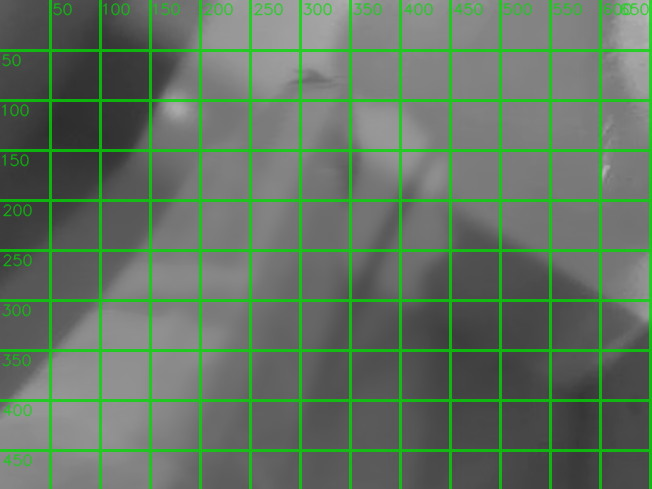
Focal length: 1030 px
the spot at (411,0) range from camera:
401 millimetres.
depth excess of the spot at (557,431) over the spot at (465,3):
95 millimetres.
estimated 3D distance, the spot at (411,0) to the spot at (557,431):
218 millimetres.
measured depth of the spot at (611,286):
463 millimetres.
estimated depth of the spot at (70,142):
456 millimetres.
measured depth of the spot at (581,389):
509 millimetres.
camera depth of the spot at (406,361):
484 millimetres.
